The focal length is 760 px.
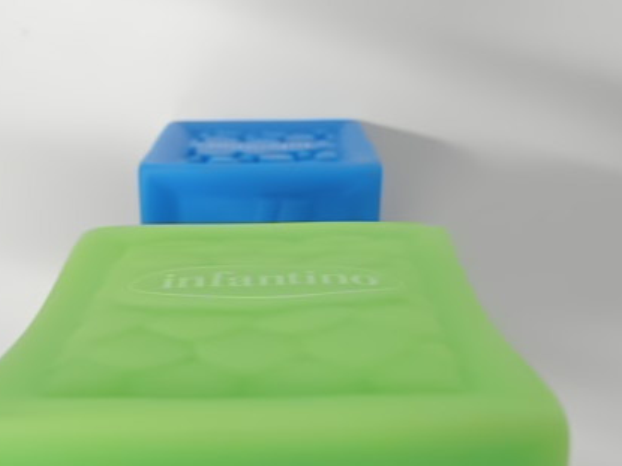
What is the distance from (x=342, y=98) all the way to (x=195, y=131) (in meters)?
0.042

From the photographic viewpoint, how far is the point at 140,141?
21.2cm

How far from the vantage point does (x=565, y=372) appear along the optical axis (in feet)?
0.784

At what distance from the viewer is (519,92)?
21.2cm

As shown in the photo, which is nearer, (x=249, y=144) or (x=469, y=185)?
(x=249, y=144)

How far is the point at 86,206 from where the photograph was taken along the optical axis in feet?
0.710

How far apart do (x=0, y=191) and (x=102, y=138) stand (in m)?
0.034

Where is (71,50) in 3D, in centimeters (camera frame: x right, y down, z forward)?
(-6.5, -5.0, 20.3)

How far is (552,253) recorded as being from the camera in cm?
22.6

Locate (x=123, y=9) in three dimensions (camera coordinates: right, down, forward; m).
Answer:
(-0.050, -0.060, 0.201)

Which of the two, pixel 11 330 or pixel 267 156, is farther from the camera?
pixel 11 330

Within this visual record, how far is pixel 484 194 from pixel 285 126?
2.40 inches

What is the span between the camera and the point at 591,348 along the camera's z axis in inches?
9.30

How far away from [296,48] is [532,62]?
2.54 inches

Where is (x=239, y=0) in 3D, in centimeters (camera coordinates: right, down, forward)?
(-1.9, -6.2, 20.1)

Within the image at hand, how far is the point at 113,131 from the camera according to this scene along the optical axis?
21.0 centimetres

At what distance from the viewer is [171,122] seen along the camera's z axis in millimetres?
208

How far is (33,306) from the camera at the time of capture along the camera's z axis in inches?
8.88

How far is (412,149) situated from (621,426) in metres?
0.112

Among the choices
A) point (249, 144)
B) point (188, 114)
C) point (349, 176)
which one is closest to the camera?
point (349, 176)

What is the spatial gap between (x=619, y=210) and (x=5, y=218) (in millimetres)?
177

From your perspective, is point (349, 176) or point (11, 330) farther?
point (11, 330)

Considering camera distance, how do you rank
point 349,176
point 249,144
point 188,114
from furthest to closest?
point 188,114
point 249,144
point 349,176
